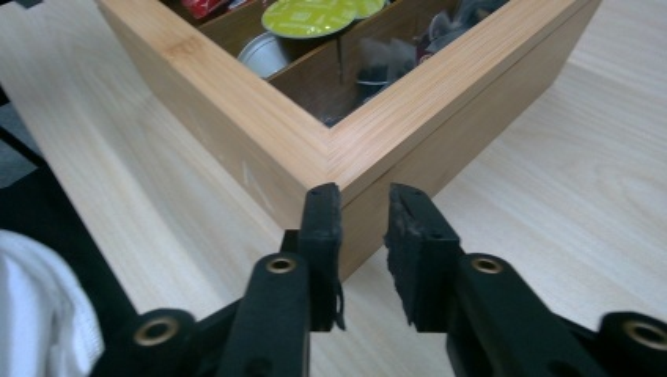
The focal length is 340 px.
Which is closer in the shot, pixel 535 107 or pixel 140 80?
pixel 535 107

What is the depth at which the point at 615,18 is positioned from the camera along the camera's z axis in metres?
0.306

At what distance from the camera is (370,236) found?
6.70 inches

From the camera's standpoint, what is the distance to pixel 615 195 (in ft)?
0.674

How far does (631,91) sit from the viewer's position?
254 mm

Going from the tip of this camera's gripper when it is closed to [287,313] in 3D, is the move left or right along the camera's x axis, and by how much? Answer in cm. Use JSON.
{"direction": "left", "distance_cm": 1.7}

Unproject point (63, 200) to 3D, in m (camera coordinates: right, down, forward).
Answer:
(-0.238, 0.011, 0.299)

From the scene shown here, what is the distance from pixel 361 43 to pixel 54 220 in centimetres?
29.1

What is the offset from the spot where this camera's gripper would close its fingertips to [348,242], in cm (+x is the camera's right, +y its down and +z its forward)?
(-0.2, 1.7, 3.5)

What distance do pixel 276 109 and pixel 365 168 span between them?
0.154 feet

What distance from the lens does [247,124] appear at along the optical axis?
135mm

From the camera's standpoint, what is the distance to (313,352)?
0.167 meters

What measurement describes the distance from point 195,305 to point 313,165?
116 mm

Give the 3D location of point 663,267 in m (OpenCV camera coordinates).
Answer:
(0.174, 0.042, 0.179)

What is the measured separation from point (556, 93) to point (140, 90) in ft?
1.098

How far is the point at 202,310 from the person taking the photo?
0.599 feet

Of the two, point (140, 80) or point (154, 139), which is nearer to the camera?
point (154, 139)

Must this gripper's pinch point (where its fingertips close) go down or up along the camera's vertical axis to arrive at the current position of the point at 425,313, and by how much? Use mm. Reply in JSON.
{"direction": "down", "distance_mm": 19}

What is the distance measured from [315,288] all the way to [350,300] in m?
0.111

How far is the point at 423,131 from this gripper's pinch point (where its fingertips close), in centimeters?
4.6

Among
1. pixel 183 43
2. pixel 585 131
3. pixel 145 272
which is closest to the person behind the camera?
pixel 183 43

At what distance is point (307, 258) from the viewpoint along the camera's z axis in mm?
76

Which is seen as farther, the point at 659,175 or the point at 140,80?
the point at 140,80

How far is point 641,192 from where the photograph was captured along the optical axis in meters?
0.206

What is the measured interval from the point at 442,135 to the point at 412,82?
0.028 meters

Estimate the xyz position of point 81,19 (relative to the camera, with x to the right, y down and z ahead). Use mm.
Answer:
(-270, -181, 364)

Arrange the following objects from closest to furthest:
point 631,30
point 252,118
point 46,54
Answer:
point 252,118 < point 631,30 < point 46,54
